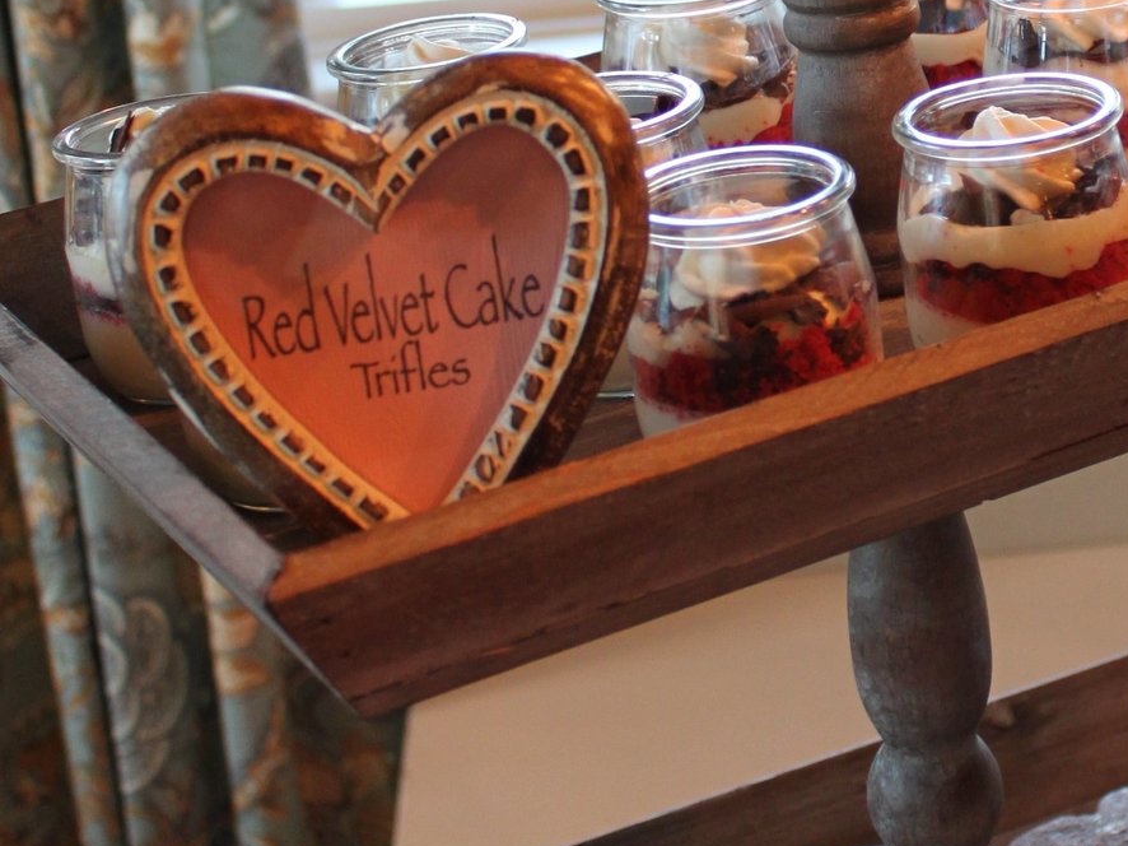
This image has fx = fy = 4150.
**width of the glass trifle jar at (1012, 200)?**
Measured across, the glass trifle jar at (1012, 200) comes to 7.0 centimeters.

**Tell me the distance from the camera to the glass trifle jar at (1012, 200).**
Measured from the camera, the glass trifle jar at (1012, 200) is 103.9 centimeters away.

